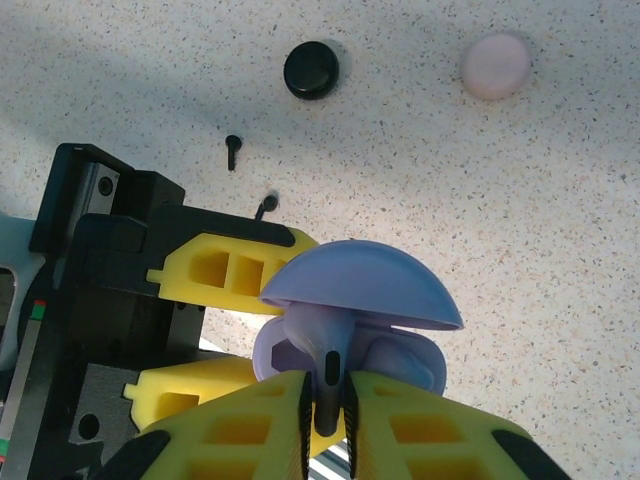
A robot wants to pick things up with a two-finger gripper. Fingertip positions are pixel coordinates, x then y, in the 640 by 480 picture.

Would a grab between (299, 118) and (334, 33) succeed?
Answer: Yes

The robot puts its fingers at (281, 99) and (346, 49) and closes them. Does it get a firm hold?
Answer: Yes

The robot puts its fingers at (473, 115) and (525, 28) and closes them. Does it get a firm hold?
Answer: Yes

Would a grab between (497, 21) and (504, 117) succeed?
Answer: Yes

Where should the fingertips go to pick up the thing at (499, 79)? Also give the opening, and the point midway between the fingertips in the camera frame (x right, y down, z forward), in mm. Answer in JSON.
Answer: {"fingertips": [[451, 58], [538, 84]], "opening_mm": 70, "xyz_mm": [138, -138, 310]}

